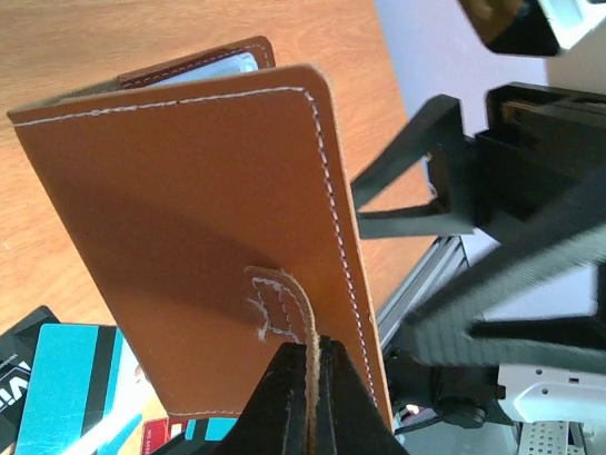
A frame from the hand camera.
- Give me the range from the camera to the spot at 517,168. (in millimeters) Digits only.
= 172
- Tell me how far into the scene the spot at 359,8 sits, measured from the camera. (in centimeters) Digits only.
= 58.7
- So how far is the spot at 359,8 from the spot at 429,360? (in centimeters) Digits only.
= 57.8
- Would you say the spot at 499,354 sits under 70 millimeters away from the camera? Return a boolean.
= False
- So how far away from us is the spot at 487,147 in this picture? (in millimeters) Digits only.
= 186
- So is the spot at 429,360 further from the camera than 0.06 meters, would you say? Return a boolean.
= True
